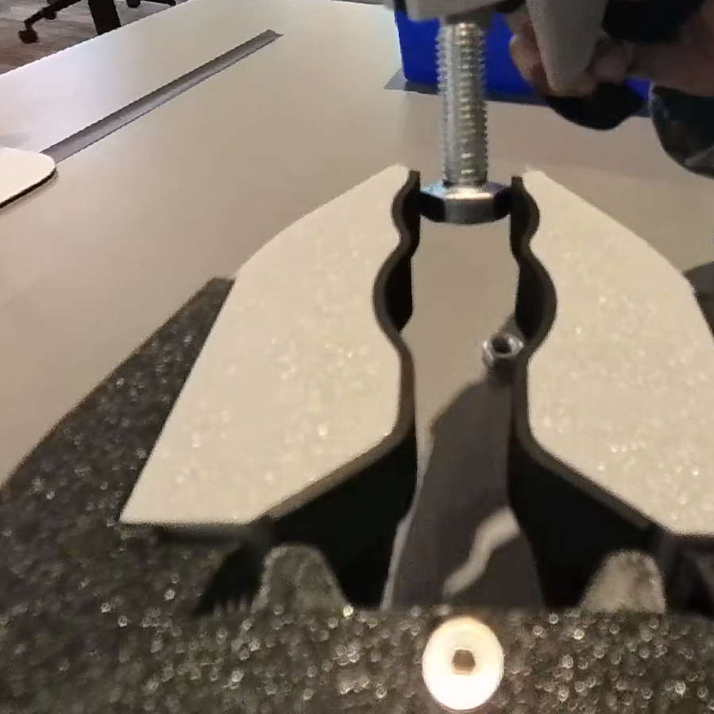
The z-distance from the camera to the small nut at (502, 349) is 0.30 meters.
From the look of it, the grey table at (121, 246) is 0.39 meters from the camera.
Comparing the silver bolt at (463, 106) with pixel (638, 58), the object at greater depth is pixel (638, 58).
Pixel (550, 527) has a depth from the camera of 0.08 meters.
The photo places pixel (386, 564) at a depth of 0.23 meters.
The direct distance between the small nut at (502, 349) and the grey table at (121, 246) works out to 0.23 meters.
